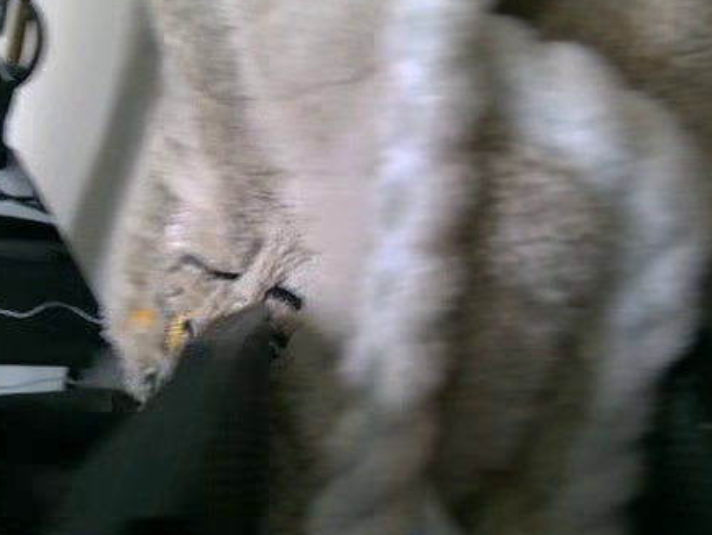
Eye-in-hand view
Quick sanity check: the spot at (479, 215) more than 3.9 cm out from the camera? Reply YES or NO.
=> YES
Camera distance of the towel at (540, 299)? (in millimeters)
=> 63 mm
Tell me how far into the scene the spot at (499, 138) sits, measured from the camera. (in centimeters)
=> 6.2 cm
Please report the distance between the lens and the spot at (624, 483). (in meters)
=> 0.065 m
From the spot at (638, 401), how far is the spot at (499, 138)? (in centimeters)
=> 3.0 cm
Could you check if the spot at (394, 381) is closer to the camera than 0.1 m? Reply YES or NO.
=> YES
